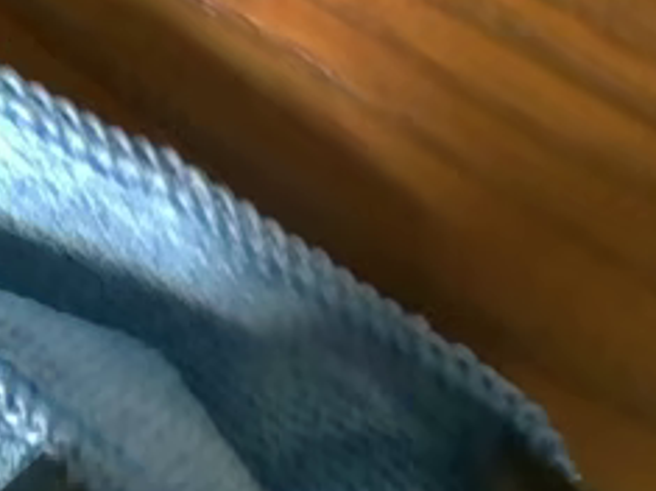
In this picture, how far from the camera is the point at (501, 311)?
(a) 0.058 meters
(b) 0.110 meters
b
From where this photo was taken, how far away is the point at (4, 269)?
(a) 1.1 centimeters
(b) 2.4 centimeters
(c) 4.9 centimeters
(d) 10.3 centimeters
d
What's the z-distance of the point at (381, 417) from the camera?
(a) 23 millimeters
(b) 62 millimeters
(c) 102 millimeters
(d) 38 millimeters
c
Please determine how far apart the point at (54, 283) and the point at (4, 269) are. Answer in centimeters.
0.6 centimeters
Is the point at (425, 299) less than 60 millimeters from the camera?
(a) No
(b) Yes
a
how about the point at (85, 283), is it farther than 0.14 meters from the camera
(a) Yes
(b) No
b
